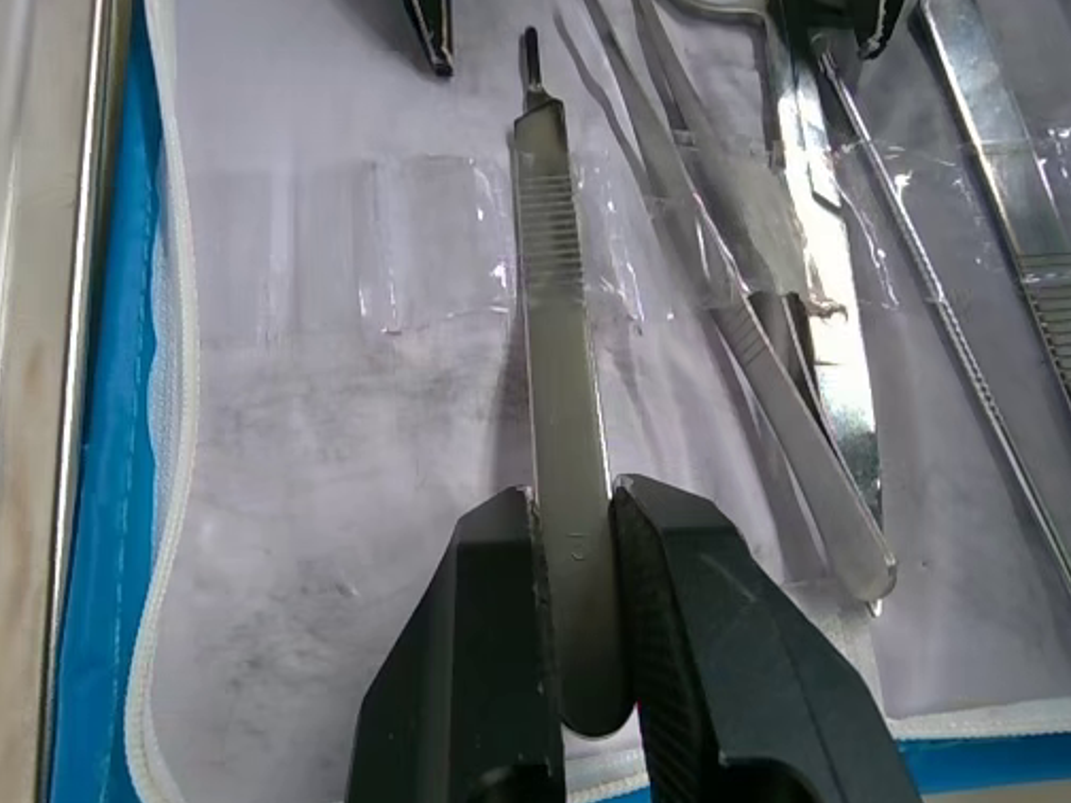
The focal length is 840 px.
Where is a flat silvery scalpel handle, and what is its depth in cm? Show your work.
Pixel: (551, 298)
Endpoints: (527, 386), (596, 380)
Size in pixels = √((596 - 527)² + (386 - 380)²) = 69 px
Real size ≈ 1.0 cm
Depth = focal length · real size / size in pixels = 840 · 1.0 / 69 = 12.2 cm
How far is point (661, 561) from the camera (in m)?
0.077
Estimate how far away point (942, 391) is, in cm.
13.2
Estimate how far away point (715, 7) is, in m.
0.161
